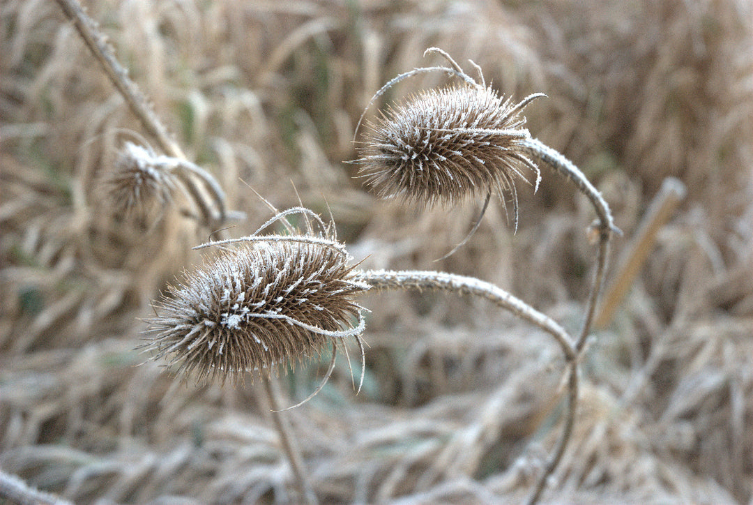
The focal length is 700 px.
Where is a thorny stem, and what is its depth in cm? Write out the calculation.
Pixel: (470, 289)
Edge pixels: (357, 273), (571, 337)
Apparent span = sqrt((571 - 357)**2 + (337 - 273)**2) = 223 px
Actual span ~ 6.2 cm
Depth = focal length * actual span / apparent span = 700 * 6.2 / 223 = 19.5 cm
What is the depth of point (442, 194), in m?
0.18
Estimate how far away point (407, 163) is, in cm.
17.8
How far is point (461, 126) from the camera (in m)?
0.18
